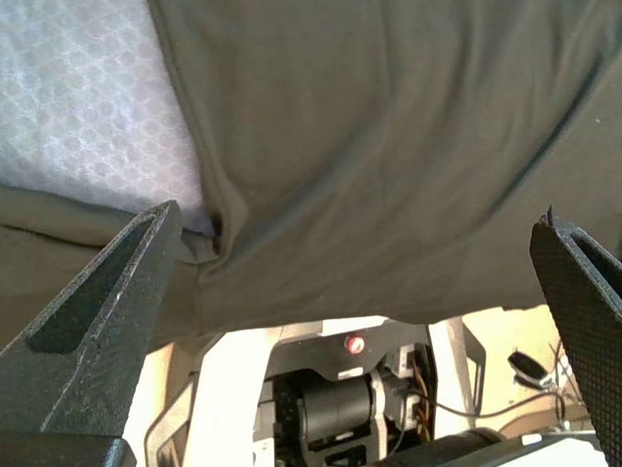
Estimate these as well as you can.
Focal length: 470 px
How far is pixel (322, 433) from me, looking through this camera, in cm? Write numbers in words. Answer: Seventy-four centimetres.
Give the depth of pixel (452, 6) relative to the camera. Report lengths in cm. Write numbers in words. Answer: Twenty-five centimetres.
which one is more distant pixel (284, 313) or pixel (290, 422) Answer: Pixel (290, 422).
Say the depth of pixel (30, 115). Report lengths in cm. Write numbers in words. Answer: Twenty centimetres.
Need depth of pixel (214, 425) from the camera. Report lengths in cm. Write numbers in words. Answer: Sixty-two centimetres.
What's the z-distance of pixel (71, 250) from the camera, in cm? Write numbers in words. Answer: Twenty-one centimetres.
